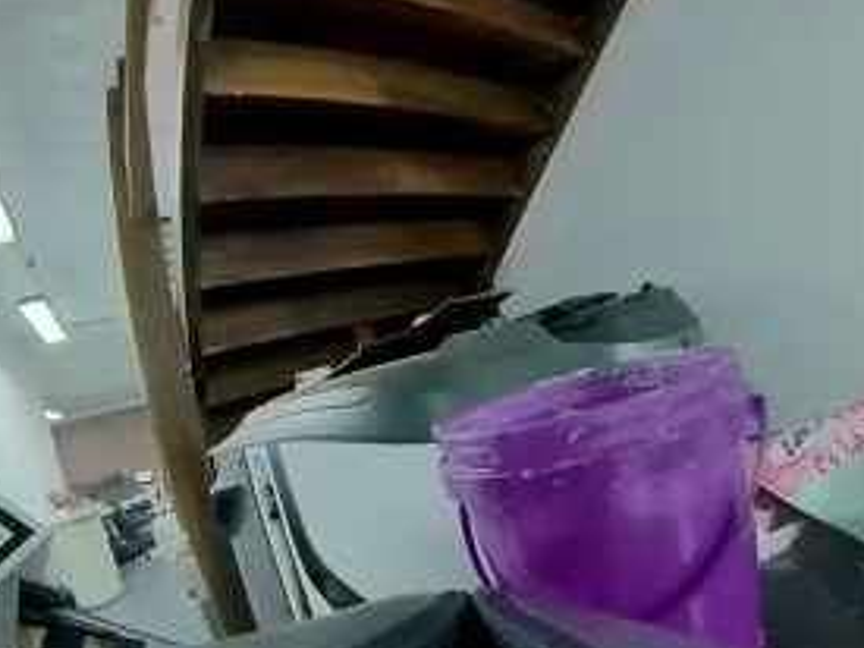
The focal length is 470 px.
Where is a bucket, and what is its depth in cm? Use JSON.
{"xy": [607, 489], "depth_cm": 17.9}
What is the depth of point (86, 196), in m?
1.999
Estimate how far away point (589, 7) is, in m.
1.390
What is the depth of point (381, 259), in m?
1.665
